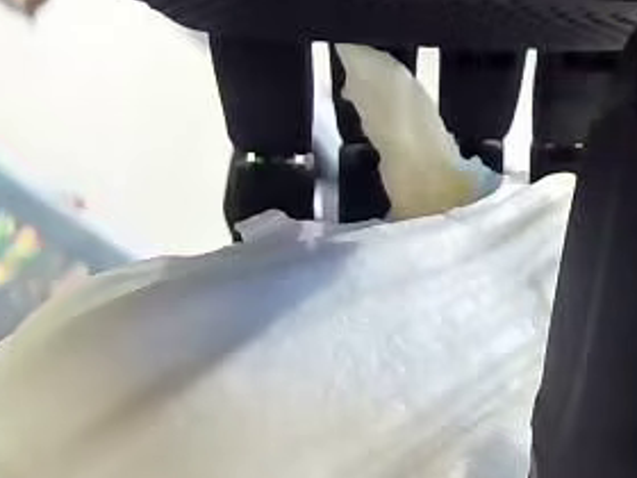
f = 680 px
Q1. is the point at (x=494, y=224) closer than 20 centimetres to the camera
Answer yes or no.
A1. yes

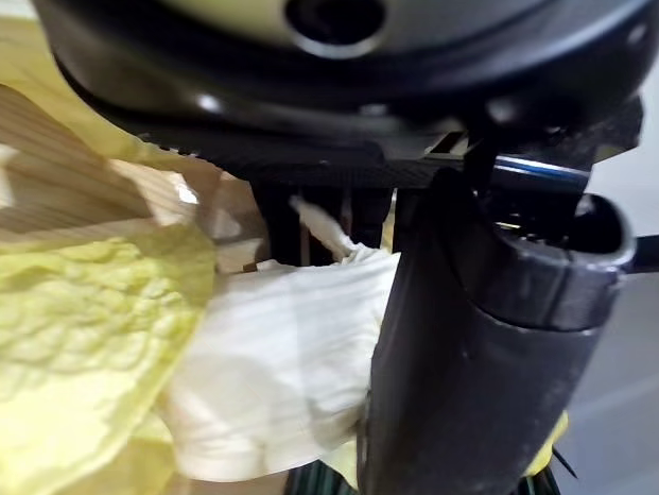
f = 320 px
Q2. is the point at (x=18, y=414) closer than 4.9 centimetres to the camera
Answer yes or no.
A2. no

